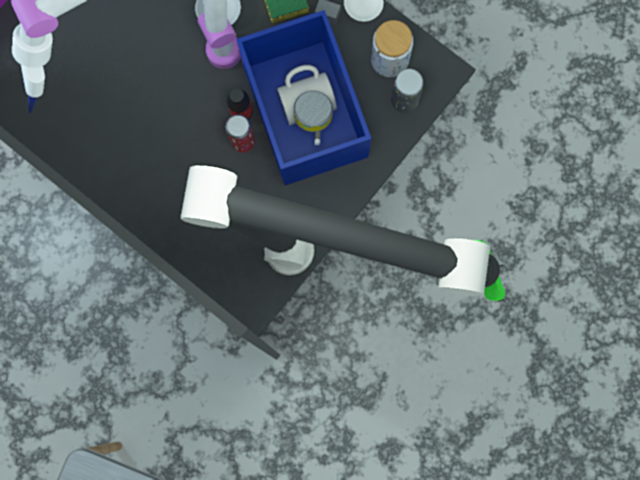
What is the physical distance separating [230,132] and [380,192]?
104.6cm

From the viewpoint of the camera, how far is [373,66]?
2.280 meters

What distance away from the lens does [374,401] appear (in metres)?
3.007

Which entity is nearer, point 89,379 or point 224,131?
point 224,131

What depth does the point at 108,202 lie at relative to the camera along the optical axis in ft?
7.385

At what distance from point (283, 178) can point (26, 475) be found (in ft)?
4.635

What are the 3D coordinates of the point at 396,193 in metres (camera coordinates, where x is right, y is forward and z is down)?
(0.238, 3.105, -0.145)

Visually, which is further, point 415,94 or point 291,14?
point 291,14

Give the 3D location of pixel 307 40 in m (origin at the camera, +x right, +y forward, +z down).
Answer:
(-0.028, 2.255, -0.451)

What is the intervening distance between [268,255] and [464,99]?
4.300 feet

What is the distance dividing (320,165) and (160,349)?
1109 millimetres

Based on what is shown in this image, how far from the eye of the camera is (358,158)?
7.329 ft

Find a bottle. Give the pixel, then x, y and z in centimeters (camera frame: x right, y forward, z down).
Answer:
(239, 103), at (-17.5, 216.9, -29.7)

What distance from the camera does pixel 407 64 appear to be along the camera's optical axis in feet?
7.432

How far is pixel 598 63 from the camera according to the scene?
10.374 feet

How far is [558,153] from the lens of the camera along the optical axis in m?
3.118

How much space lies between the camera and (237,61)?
2.288 meters

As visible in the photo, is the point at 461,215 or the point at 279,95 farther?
the point at 461,215
